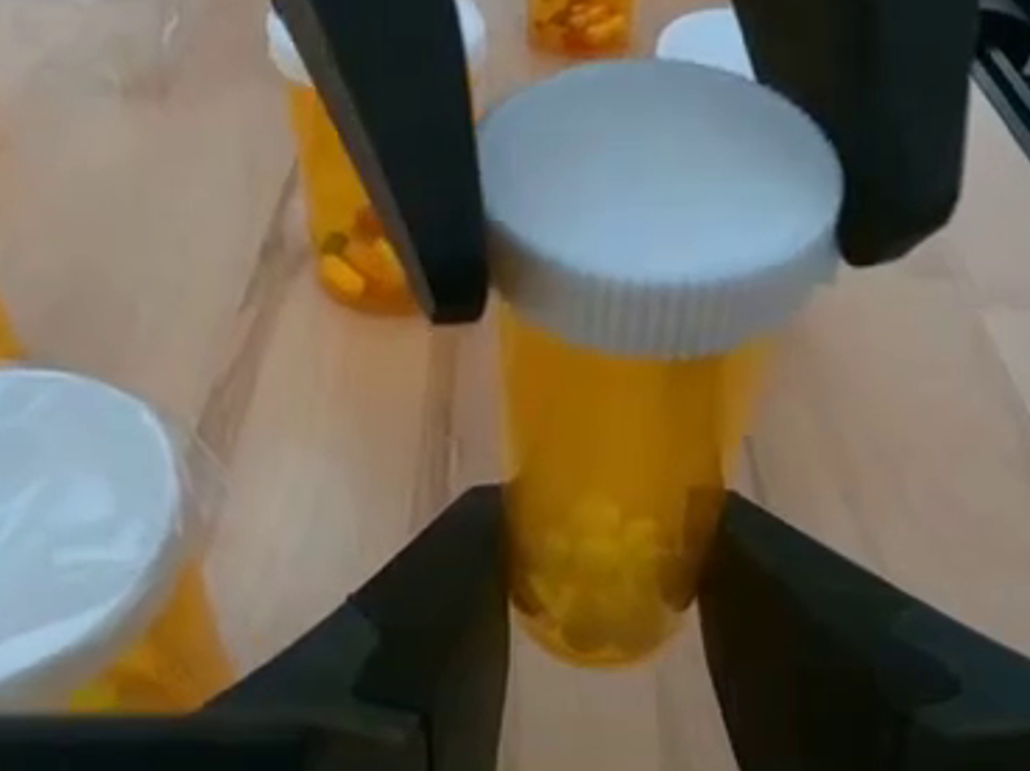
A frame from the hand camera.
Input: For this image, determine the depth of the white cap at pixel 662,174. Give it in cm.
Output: 5.8
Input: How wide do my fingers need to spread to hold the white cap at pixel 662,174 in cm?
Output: 2.2
